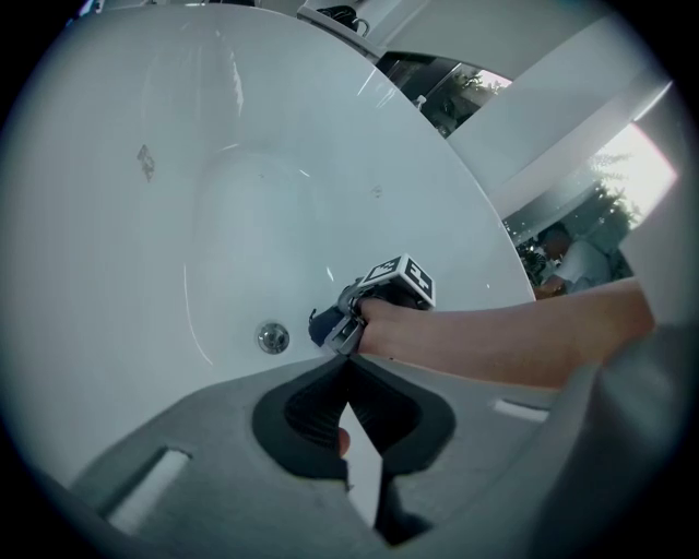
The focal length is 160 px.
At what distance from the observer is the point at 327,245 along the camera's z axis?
495mm

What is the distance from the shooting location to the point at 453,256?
27.8 centimetres

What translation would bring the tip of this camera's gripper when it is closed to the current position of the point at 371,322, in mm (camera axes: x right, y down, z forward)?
(20, 1, 86)

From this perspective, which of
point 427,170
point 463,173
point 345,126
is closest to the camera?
point 463,173

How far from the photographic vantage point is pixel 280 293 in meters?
0.39

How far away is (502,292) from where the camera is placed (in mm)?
209

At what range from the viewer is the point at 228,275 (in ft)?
1.15

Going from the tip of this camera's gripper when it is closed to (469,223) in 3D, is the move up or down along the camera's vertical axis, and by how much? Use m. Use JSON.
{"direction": "up", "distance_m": 0.156}

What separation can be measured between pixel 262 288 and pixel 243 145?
0.57 meters

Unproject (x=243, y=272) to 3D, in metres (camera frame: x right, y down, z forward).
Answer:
(-0.262, -0.015, 0.368)

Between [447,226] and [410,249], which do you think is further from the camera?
[410,249]

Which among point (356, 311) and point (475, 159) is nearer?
point (356, 311)

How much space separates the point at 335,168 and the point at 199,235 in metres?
0.48

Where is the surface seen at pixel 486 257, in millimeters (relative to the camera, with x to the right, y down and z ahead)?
(235, -37, 233)

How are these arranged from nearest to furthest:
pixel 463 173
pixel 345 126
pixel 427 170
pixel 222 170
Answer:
pixel 463 173
pixel 427 170
pixel 222 170
pixel 345 126

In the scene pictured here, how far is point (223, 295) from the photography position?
0.33m

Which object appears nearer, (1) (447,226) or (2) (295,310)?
(1) (447,226)

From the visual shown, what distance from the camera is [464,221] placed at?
0.26 metres

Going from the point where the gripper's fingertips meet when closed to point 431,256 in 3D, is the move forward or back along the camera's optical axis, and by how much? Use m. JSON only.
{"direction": "forward", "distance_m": 0.199}

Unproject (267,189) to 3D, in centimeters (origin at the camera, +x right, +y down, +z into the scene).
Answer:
(-28.0, -30.6, 49.2)

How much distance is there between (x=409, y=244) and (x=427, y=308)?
0.19 metres

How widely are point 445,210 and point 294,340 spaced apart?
0.44 m

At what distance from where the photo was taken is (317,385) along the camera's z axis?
7.3 centimetres

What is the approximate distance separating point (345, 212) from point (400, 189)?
0.18 metres

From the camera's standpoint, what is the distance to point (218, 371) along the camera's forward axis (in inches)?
10.45

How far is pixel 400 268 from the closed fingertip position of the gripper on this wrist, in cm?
12.1

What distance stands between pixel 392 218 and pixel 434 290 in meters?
0.24
